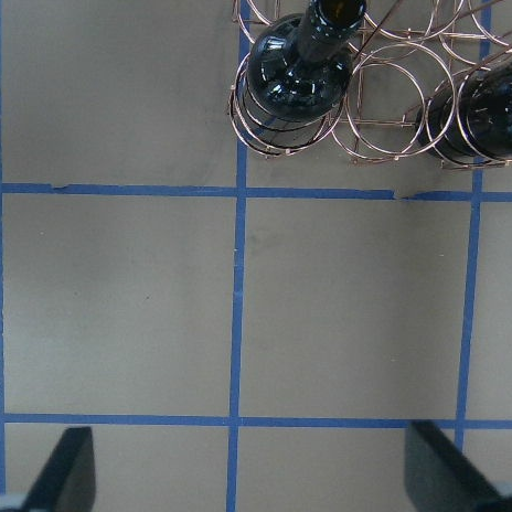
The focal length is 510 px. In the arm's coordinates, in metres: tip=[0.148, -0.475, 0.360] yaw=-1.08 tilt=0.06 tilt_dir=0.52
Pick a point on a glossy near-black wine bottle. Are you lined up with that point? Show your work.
Glossy near-black wine bottle: pixel (299, 65)
Going straight down, the gripper lands at: (221, 290)
Gap right in the image ~ 0.047 m
Gap up in the image ~ 0.165 m
Image right, in the arm's axes = (cos(yaw), sin(yaw)) = (cos(-1.08), sin(-1.08)) = (0.471, -0.882)
Image up, in the arm's axes = (-sin(yaw), cos(yaw)) = (0.882, 0.471)
Move = gap right * image right + gap up * image up = 0.047 * (0.471, -0.882) + 0.165 * (0.882, 0.471) = (0.168, 0.036) m
New position = tip + move = (0.148, -0.475) + (0.168, 0.036) = (0.316, -0.439) m
Length of the move = sqrt(0.168**2 + 0.036**2) = 0.172 m
Lined up (within 0.02 m)? 0.172 >= 0.02, so no
